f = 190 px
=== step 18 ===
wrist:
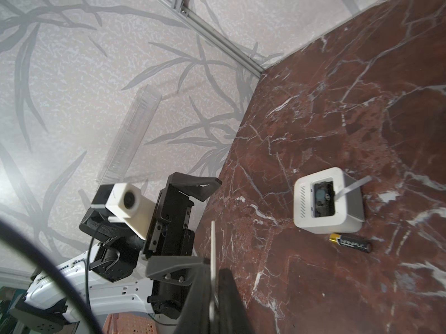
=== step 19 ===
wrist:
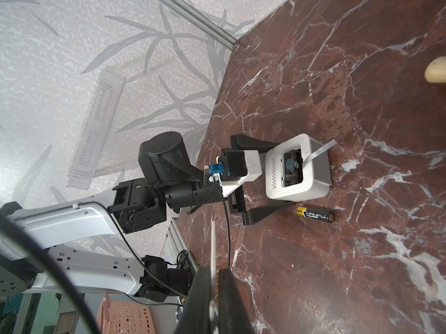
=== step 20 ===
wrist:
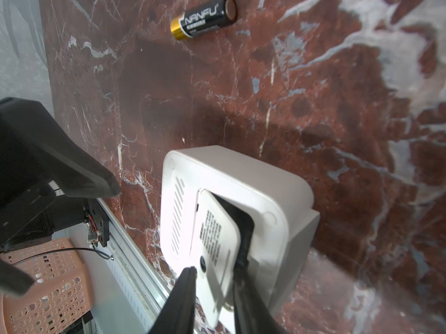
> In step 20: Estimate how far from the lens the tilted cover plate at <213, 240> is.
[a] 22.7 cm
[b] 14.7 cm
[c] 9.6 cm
[c] 9.6 cm
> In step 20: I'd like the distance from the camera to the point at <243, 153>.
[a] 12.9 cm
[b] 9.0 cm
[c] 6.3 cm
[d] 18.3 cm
[a] 12.9 cm
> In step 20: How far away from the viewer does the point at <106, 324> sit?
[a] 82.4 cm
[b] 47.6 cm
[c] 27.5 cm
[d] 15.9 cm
[b] 47.6 cm
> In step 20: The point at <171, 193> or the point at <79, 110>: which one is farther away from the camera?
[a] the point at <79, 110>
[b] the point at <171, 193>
[a] the point at <79, 110>
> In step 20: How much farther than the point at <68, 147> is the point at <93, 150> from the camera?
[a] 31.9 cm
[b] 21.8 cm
[b] 21.8 cm
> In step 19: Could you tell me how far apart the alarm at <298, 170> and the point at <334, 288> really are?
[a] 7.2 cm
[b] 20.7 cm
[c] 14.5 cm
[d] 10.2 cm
[c] 14.5 cm
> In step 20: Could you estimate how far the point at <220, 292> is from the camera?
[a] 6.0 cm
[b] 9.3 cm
[b] 9.3 cm
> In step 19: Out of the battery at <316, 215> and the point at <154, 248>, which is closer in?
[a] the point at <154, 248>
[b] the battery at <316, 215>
[b] the battery at <316, 215>
